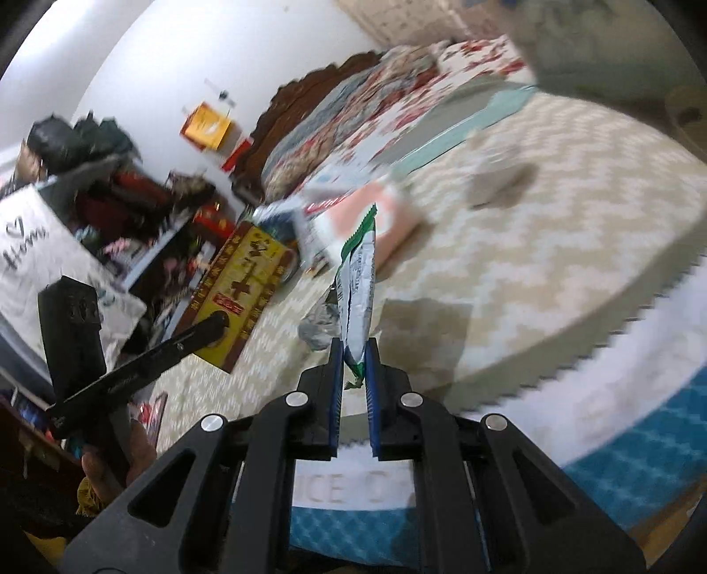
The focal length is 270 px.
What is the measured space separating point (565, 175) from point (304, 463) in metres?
0.278

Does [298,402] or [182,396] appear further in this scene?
[182,396]

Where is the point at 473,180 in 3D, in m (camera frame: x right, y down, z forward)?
(0.086, -0.074, 0.172)

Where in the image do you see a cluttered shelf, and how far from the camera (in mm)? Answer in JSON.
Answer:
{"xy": [133, 198], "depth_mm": 1429}

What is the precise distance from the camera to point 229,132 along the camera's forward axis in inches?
78.06

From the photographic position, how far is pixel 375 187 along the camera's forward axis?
22.6cm

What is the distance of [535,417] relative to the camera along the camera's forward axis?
0.087 metres

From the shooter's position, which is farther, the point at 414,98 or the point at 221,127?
the point at 221,127

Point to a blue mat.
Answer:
[618,440]

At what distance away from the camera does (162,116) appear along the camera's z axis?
1.719m

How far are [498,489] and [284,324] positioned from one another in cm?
27.1

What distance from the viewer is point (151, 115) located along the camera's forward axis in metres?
1.676

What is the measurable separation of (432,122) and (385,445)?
20.13 inches

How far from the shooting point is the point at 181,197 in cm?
186.9

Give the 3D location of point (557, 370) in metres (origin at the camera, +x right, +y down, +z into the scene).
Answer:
(0.091, 0.038, 0.092)

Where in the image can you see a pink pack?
(381, 221)

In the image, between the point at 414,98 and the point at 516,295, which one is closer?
the point at 516,295

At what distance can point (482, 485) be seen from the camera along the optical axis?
5.3cm

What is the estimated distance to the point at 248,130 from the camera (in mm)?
2013

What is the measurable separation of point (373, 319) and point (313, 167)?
1383 mm
